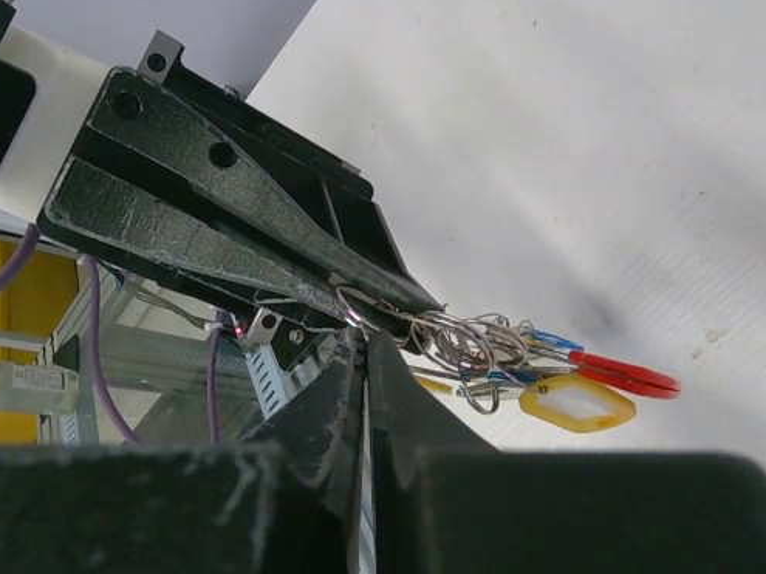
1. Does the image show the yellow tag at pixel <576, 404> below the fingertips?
yes
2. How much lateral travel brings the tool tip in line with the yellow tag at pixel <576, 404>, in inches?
2.4 to the right
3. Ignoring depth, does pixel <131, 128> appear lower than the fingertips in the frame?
no
